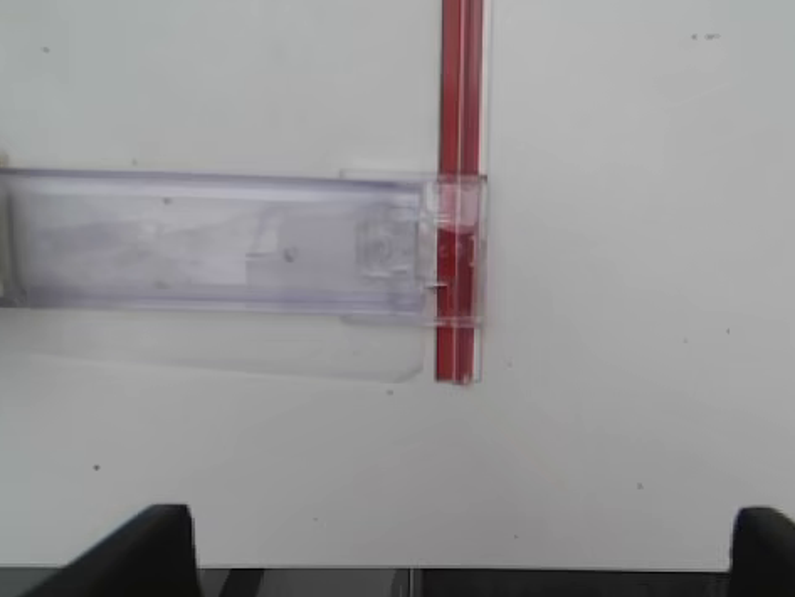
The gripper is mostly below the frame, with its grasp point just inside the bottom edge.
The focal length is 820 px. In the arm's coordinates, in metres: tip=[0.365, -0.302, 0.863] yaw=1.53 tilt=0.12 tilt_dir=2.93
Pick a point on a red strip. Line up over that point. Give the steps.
Red strip: pixel (463, 169)
Spot straight below the gripper: (453, 365)
Gap right in the picture ≈ 0.002 m
Gap up in the picture ≈ 0.052 m
Picture right, in the arm's axes = (cos(yaw), sin(yaw)) = (cos(1.53), sin(1.53)) = (0.041, 0.999)
Picture up, in the arm's axes = (-sin(yaw), cos(yaw)) = (-0.999, 0.041)
Move = gap right × picture right + gap up × picture up = 0.002 × (0.041, 0.999) + 0.052 × (-0.999, 0.041) = (-0.052, 0.004) m
New position = tip + move = (0.365, -0.302) + (-0.052, 0.004) = (0.313, -0.298) m
Length of the move = √((-0.052)² + 0.004²) = 0.052 m
Already lined up (within 0.02 m)? 0.052 ≥ 0.02, so no
